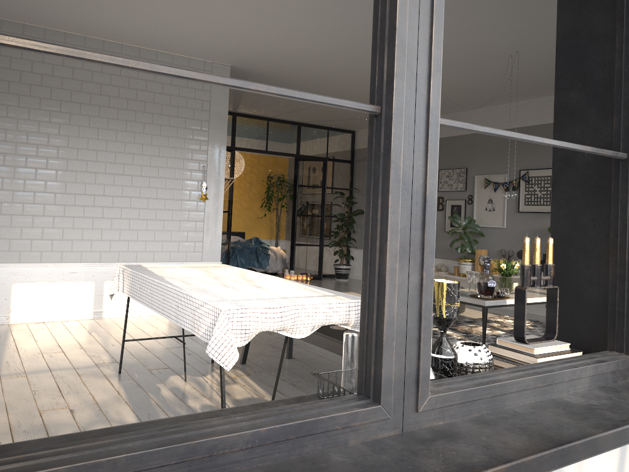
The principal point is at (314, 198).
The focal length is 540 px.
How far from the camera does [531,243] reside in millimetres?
7585

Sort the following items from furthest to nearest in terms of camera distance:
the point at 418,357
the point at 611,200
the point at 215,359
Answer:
the point at 215,359 → the point at 611,200 → the point at 418,357

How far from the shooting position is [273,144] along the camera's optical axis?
1016 centimetres

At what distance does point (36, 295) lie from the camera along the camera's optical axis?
5.52 metres

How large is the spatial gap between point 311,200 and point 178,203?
14.1 feet

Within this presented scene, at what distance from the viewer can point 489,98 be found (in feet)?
25.5

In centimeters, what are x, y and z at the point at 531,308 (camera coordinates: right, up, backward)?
(300, -152, -750)

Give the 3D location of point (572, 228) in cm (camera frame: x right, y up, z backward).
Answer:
(80, -9, -169)

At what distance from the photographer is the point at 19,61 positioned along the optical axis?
542cm

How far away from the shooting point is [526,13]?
15.2 ft

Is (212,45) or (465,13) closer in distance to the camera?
(465,13)

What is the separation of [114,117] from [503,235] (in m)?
5.55

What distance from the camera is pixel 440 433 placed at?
1020mm

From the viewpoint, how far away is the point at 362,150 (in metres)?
10.9

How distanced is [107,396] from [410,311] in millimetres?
3017

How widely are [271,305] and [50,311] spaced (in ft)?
13.4

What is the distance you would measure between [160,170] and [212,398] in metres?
3.33

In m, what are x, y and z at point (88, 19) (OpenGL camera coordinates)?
(-2.19, 1.73, -5.25)

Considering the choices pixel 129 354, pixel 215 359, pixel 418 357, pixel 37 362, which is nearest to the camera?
pixel 418 357

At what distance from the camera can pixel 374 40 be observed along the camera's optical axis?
3.46 feet

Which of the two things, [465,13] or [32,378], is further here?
[465,13]

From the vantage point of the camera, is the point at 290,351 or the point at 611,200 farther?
the point at 290,351

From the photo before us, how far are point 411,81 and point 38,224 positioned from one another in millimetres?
5397
